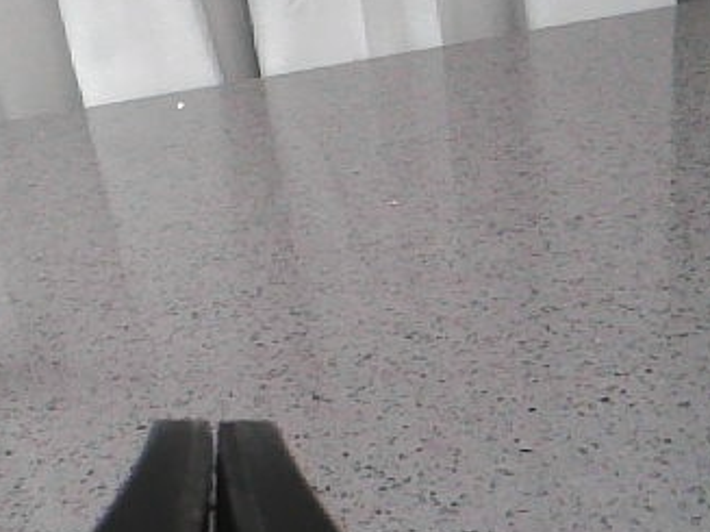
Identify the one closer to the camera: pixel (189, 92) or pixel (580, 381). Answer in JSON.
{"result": "pixel (580, 381)"}
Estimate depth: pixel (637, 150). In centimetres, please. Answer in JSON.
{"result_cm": 51.7}
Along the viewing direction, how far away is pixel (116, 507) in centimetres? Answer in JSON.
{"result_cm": 9.3}
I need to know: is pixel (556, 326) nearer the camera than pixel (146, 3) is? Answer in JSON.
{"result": true}
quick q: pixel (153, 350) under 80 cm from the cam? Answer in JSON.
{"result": true}
